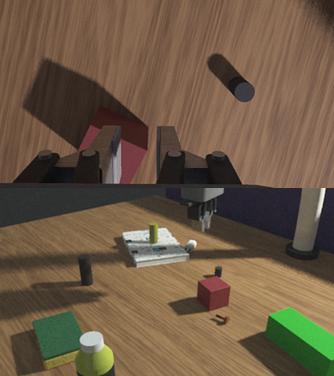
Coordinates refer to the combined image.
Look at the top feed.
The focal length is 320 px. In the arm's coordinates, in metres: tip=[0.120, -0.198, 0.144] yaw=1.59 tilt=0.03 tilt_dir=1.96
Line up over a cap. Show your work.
Cap: pixel (241, 89)
Spot straight below the gripper: (146, 78)
Error right in the picture ~ 0.081 m
Error up in the picture ~ -0.004 m
Picture right, in the arm's axes = (cos(yaw), sin(yaw)) = (cos(1.59), sin(1.59)) = (-0.019, 1.000)
Picture up, in the arm's axes = (-sin(yaw), cos(yaw)) = (-1.000, -0.019)
Move = error right * picture right + error up * picture up = 0.081 * (-0.019, 1.000) + (-0.004) * (-1.000, -0.019) = (0.002, 0.081) m
Target = tip + move = (0.120, -0.198) + (0.002, 0.081) = (0.122, -0.117) m
Length of the move = sqrt(0.002**2 + 0.081**2) = 0.081 m
Lined up before the move (within 0.02 m)? 0.081 >= 0.02, so no
